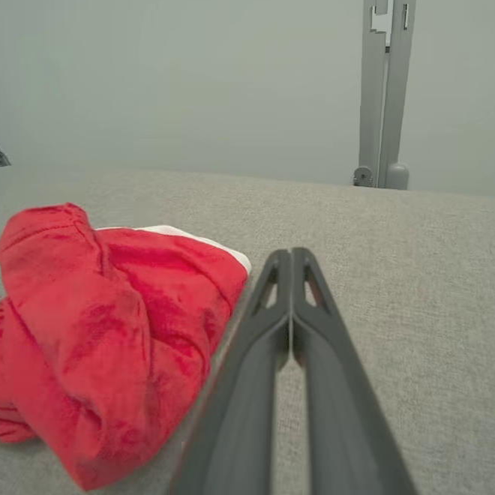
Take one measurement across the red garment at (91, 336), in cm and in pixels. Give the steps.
Real size ≈ 13.7 cm
Edge pixels: (48, 445), (135, 229)
Size in the image = √((135 - 48)² + (445 - 229)²) = 233 px
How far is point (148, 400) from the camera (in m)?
0.165
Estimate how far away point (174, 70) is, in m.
0.706
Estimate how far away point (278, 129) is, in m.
0.712
